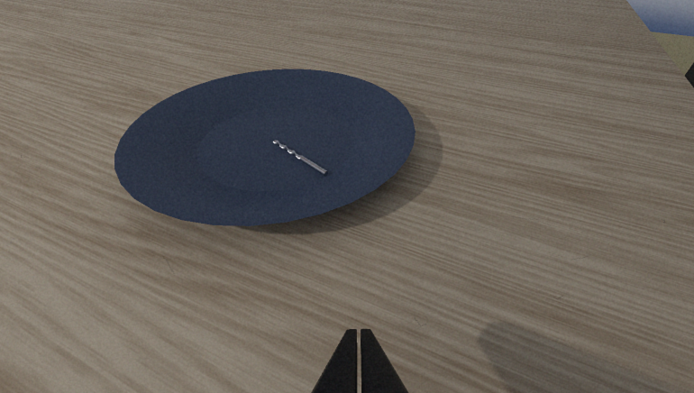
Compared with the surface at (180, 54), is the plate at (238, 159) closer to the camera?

yes

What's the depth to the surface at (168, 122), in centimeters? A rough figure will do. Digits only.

24

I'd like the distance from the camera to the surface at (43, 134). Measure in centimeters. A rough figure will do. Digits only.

26

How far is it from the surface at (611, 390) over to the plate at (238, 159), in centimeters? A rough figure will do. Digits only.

22

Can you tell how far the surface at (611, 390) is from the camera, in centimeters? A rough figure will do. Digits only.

12

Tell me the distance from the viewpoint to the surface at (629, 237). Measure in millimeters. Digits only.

169

